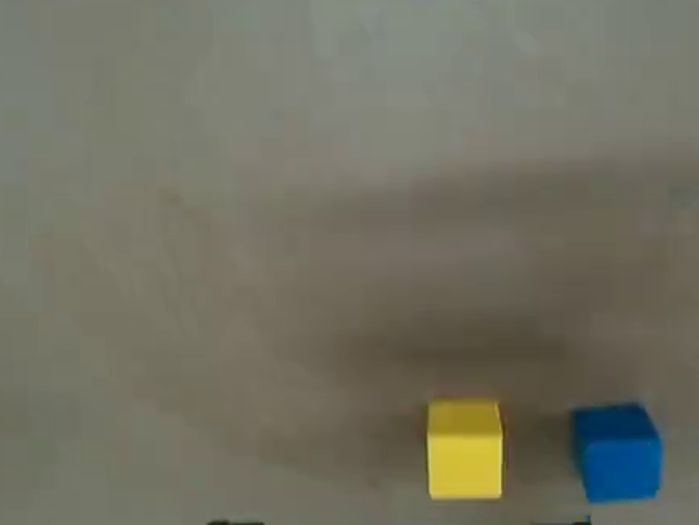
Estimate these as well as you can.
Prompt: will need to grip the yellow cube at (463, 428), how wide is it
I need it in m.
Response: 0.048 m or so.

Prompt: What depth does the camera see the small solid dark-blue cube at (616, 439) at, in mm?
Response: 408 mm.

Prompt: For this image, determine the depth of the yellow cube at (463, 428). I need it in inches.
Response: I'd estimate 16.3 in.

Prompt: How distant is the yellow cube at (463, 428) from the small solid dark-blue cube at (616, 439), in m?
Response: Just about 0.102 m.

